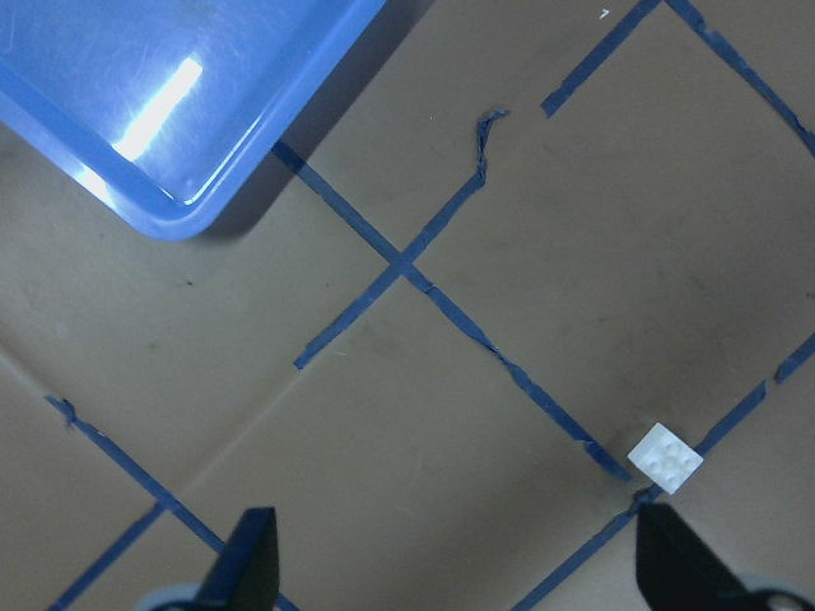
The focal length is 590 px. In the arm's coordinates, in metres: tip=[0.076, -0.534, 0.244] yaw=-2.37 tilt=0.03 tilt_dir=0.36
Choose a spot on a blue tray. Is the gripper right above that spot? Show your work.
Blue tray: pixel (157, 101)
Going straight down, the gripper lands at: (438, 361)
Gap right in the picture ≈ -0.182 m
Gap up in the picture ≈ 0.176 m
Picture right, in the arm's axes = (cos(yaw), sin(yaw)) = (cos(-2.37), sin(-2.37)) = (-0.717, -0.697)
Picture up, in the arm's axes = (-sin(yaw), cos(yaw)) = (0.697, -0.717)
Move = gap right × picture right + gap up × picture up = -0.182 × (-0.717, -0.697) + 0.176 × (0.697, -0.717) = (0.253, 0.001) m
New position = tip + move = (0.076, -0.534) + (0.253, 0.001) = (0.329, -0.533) m
Distance to move = √(0.253² + 0.001²) = 0.253 m
Lined up (within 0.02 m)? 0.253 ≥ 0.02, so no
